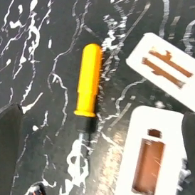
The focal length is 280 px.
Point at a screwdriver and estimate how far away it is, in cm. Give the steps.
Pixel: (88, 79)
Endpoints: (81, 142), (93, 43)
Size in the image = sqrt((93 - 81)^2 + (142 - 43)^2) = 100 px
Physical size ≈ 9.9 cm
Depth = focal length * physical size / size in the image = 280 * 9.9 / 100 = 27.7 cm
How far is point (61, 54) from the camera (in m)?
0.307
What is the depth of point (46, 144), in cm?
29.2
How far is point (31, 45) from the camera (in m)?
0.326
